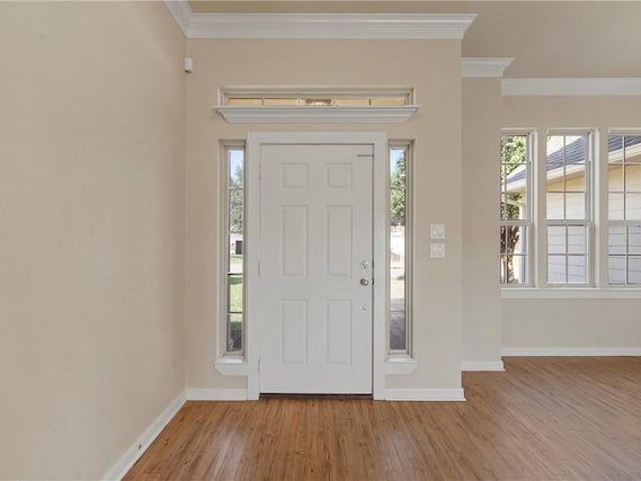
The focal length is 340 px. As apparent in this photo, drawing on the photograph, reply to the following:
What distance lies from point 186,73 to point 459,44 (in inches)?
91.3

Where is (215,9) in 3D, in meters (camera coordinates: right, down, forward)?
(-0.84, -1.86, 2.75)

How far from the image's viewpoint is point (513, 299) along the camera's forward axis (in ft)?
13.3

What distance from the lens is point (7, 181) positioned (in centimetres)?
120

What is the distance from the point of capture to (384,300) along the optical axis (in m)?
2.94

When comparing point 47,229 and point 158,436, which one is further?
point 158,436

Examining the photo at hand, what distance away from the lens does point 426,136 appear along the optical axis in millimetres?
2918

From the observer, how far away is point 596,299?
4100 mm

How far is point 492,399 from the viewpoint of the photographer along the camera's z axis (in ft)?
9.62

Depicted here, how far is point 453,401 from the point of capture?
2.87 meters

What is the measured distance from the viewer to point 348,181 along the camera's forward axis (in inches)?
114

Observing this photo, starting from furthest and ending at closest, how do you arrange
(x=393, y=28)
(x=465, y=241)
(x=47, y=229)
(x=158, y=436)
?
(x=465, y=241), (x=393, y=28), (x=158, y=436), (x=47, y=229)

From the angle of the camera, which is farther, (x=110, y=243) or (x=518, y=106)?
(x=518, y=106)

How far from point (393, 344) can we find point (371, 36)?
8.68ft

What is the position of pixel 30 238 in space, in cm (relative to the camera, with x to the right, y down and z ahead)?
(-111, -1, 131)

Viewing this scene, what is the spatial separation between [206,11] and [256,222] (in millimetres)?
1753

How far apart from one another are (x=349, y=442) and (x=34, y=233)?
2107 mm

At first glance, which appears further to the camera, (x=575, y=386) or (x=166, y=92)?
(x=575, y=386)

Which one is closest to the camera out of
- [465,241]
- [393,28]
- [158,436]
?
[158,436]

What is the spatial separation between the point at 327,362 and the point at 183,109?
243cm

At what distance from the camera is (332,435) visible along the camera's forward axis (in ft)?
7.70

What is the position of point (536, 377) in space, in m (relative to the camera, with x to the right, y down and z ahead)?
(2.12, 1.35, 3.40)

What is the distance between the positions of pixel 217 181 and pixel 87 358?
1.68 meters
